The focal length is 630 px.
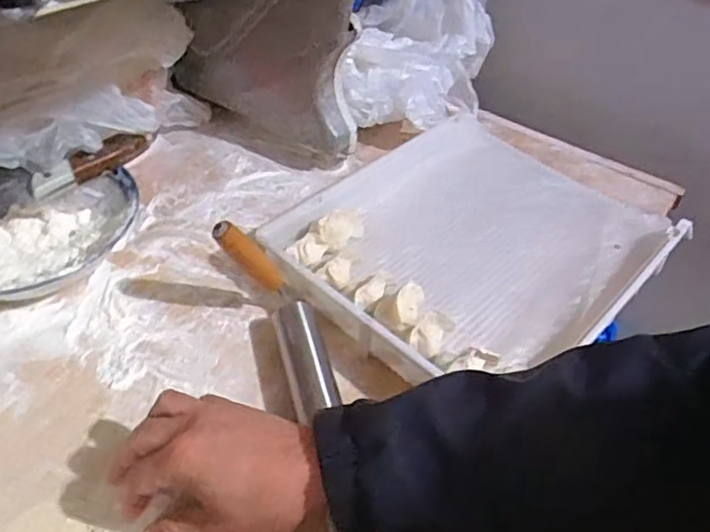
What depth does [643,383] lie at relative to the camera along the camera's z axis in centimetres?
35.6

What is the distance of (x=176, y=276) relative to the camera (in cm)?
61.8

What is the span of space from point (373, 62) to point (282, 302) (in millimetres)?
363

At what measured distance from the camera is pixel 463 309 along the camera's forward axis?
592 mm

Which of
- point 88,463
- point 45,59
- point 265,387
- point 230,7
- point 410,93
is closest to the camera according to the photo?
point 88,463

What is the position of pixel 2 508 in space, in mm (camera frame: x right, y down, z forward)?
(-243, 167, 443)

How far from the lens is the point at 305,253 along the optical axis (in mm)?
602

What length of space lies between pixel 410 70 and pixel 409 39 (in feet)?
0.172

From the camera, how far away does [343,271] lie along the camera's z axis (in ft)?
1.919

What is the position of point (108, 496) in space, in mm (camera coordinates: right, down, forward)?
(-171, 160, 447)

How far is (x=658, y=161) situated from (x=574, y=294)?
13.21 inches

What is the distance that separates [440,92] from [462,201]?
159 millimetres

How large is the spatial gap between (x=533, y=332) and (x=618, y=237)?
7.48 inches

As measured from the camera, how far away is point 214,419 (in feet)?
1.309

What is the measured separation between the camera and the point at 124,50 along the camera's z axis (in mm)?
598

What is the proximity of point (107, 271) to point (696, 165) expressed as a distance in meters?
0.727

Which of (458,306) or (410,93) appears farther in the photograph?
(410,93)

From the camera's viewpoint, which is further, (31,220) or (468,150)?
(468,150)

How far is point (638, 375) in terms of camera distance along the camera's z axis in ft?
1.183

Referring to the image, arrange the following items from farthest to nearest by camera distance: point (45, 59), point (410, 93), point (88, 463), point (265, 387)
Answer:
point (410, 93) > point (45, 59) > point (265, 387) > point (88, 463)

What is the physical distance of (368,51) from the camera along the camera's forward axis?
789 mm

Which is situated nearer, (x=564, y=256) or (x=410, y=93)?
(x=564, y=256)

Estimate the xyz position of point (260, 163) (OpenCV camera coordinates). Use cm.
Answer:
(-11.6, -12.6, 76.8)
